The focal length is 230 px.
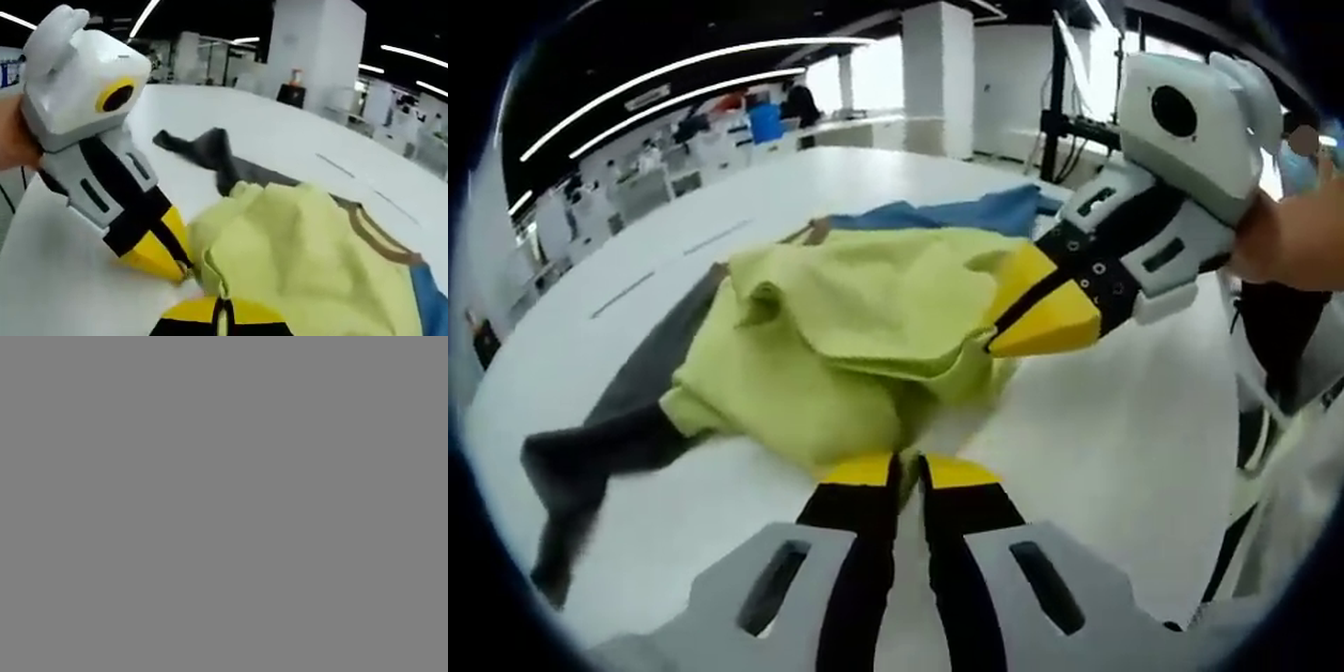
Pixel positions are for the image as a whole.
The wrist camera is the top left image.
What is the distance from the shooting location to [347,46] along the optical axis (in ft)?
8.412

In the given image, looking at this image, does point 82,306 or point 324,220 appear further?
point 324,220

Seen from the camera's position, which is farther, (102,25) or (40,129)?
(102,25)

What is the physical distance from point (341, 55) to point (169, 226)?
3380 millimetres

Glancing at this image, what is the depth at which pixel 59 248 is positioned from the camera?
155 millimetres

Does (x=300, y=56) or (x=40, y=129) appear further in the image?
(x=300, y=56)

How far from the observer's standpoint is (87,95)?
9.9 cm

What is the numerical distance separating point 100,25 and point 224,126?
621.2 centimetres

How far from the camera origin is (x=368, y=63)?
4.579 meters

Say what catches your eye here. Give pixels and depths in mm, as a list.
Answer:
- table [76, 282]: 129 mm
- dark grey garment [215, 158]: 349 mm

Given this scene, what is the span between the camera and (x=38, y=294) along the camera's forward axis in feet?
0.351

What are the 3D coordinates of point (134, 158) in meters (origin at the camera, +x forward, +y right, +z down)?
(0.166, -0.069, -0.008)

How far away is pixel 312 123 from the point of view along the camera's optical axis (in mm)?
886

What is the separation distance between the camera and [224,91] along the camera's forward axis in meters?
1.501

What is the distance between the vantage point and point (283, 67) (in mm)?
2976

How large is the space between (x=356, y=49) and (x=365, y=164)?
323.2cm

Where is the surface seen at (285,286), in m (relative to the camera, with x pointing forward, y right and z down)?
(0.144, 0.045, 0.085)

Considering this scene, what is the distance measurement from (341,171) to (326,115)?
267.8 centimetres
